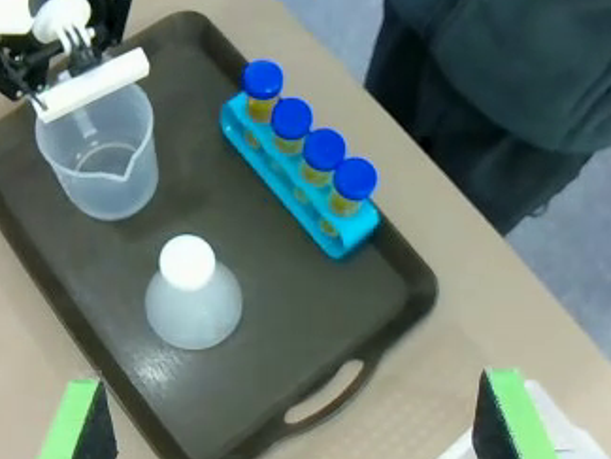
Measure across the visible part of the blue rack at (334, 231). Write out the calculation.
Real span ≈ 17.6 cm
Opposite edges: (224, 103), (362, 240)
Span in the image = √((362 - 224)² + (240 - 103)²) = 194 px
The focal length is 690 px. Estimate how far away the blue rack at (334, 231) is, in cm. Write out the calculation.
Distance from the camera = focal length × real span / span in the image = 690 × 17.6 / 194 = 62.6 cm
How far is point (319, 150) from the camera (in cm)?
53.8
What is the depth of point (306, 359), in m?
0.588
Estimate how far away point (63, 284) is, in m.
0.591
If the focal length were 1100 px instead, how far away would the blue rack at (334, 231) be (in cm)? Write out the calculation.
Distance from the camera = focal length × real span / span in the image = 1100 × 17.6 / 194 = 99.8 cm
